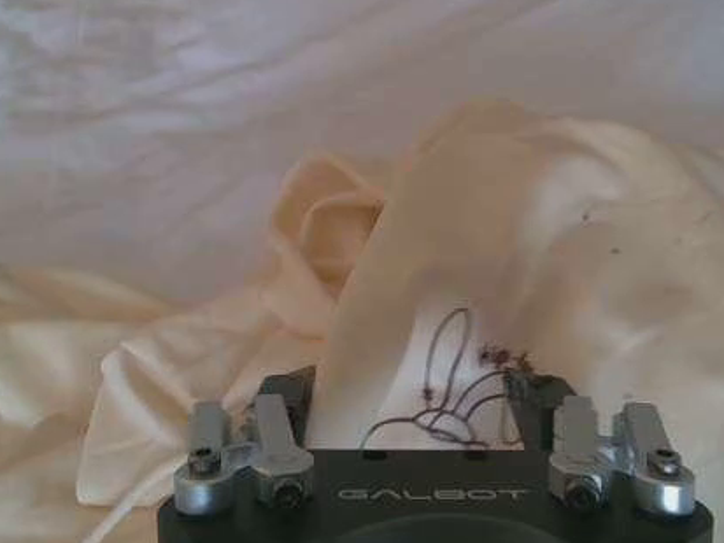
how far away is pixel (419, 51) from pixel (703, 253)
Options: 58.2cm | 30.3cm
30.3cm
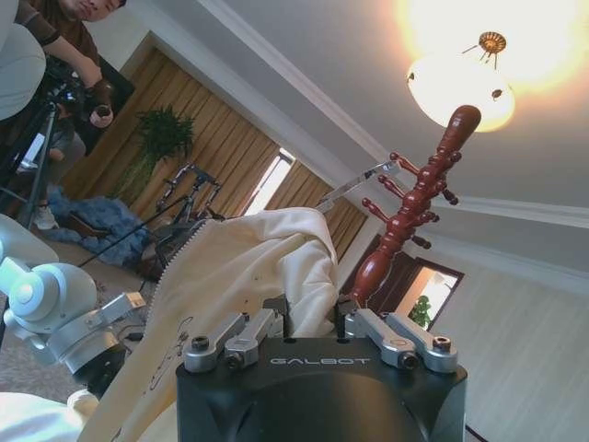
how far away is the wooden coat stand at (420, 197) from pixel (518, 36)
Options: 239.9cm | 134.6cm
134.6cm
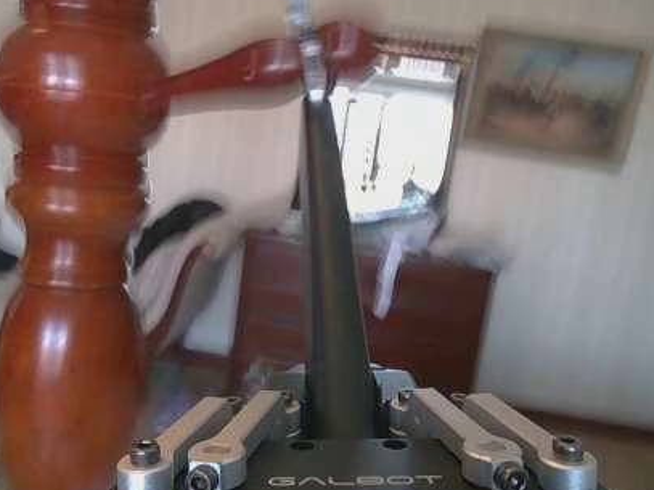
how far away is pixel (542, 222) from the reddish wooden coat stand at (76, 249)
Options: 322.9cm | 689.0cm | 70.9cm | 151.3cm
322.9cm
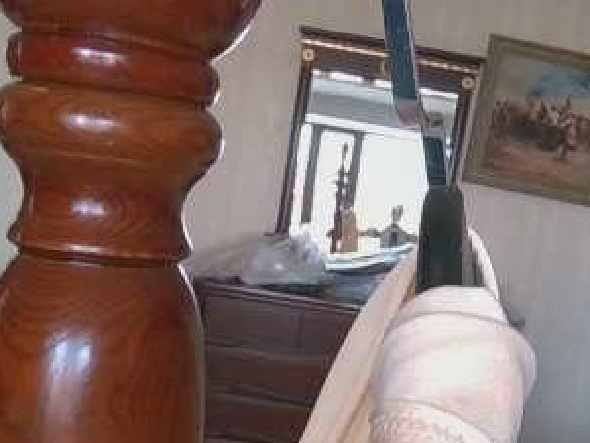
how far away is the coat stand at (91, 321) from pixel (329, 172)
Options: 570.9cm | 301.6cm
301.6cm
